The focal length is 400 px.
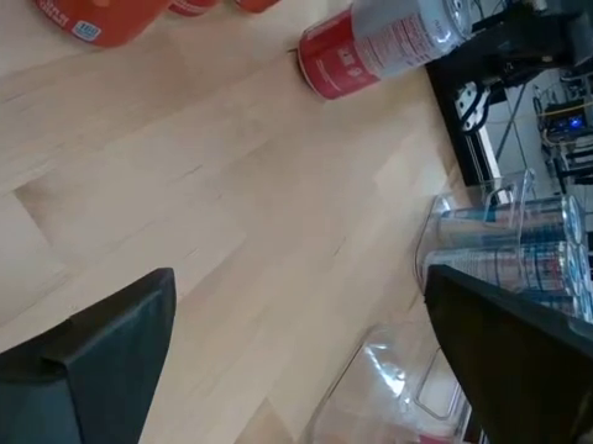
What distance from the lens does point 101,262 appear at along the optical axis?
0.194 metres

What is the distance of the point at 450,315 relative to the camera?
10.0 cm

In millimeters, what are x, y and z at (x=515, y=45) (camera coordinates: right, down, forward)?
(259, -211, 501)

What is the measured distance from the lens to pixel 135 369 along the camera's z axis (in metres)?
0.078

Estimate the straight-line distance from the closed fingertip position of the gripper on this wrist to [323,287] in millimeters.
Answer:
224

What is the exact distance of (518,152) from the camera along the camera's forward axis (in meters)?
3.675

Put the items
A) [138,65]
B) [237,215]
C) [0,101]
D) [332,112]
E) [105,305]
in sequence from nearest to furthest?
[105,305] < [0,101] < [138,65] < [237,215] < [332,112]

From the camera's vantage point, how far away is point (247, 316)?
26.4cm

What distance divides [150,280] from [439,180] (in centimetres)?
52.1

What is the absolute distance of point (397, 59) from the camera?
1.012ft

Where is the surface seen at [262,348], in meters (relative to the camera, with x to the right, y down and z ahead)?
(-0.023, 0.085, 0.270)

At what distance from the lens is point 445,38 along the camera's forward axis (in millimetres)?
289

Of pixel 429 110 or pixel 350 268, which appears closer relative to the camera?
pixel 350 268

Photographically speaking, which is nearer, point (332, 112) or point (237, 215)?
point (237, 215)

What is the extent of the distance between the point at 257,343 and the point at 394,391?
0.189 m

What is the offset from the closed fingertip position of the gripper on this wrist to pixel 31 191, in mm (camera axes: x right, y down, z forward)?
(-121, -33, 63)

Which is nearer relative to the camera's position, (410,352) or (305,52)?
(305,52)

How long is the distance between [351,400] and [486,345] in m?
0.275

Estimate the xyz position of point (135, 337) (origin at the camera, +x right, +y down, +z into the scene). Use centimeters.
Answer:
(-3.2, 2.3, 7.7)

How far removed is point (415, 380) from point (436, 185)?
25.2 cm

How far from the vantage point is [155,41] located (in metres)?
0.236

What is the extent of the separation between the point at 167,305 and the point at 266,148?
21.9 cm

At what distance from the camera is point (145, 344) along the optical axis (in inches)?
3.24

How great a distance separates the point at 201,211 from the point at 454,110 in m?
0.466

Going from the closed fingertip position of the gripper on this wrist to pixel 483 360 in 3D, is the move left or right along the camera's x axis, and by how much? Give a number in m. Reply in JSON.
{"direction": "right", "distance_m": 0.039}

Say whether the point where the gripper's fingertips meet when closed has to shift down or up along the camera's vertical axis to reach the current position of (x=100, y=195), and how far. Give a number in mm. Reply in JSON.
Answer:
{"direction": "up", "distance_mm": 32}

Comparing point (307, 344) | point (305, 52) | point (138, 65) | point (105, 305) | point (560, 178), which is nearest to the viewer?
point (105, 305)
